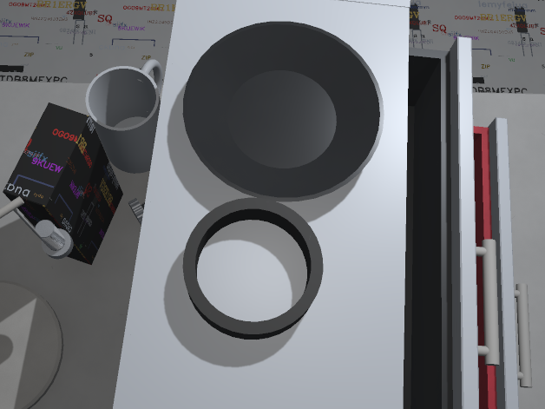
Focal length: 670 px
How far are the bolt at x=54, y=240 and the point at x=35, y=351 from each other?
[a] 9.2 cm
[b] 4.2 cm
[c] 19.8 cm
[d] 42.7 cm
c

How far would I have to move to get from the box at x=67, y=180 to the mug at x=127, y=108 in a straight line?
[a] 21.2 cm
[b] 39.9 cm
a

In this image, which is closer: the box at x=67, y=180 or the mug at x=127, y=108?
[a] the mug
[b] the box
b

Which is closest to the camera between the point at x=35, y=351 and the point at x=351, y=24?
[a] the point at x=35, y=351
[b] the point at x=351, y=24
b

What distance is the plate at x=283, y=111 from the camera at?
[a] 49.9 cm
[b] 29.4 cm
a

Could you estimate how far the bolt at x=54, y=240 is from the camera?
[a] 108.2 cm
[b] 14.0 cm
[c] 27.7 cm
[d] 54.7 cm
d

